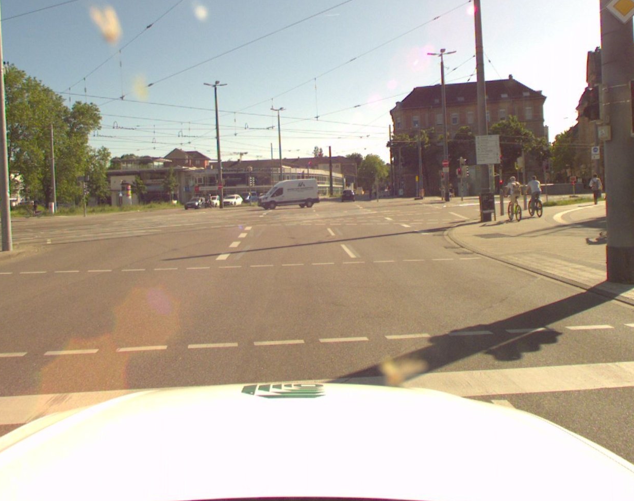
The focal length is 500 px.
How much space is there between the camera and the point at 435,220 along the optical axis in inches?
951

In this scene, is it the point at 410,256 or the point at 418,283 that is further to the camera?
the point at 410,256

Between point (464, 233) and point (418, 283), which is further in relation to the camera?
point (464, 233)

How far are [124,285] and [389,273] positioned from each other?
4887 mm

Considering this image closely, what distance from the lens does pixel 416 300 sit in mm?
7296

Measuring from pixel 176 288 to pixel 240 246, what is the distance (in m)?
6.72

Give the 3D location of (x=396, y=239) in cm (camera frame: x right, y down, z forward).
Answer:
(248, -39, 1638)

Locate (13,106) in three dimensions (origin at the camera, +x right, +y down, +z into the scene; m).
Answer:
(-37.97, -17.56, 57.91)

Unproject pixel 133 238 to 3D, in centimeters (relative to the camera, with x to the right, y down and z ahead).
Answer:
(-679, -44, 1797)

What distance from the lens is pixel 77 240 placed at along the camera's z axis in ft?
58.2

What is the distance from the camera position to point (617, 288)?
26.2ft

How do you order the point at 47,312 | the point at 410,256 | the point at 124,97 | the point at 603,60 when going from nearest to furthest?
the point at 47,312 < the point at 603,60 < the point at 410,256 < the point at 124,97

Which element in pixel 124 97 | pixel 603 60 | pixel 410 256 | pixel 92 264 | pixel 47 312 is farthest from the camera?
pixel 124 97

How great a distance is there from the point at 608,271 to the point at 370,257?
4.86 m

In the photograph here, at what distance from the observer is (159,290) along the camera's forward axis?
26.7 ft

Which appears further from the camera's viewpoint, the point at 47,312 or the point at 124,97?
the point at 124,97

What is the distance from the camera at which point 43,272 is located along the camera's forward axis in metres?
10.2

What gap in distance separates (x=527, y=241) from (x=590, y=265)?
4.23 metres

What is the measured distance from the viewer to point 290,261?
1169 cm

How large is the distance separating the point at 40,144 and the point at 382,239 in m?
60.5

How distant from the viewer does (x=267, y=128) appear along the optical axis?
3080cm

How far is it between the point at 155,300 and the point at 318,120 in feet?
74.3

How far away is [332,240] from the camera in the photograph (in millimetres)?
16245
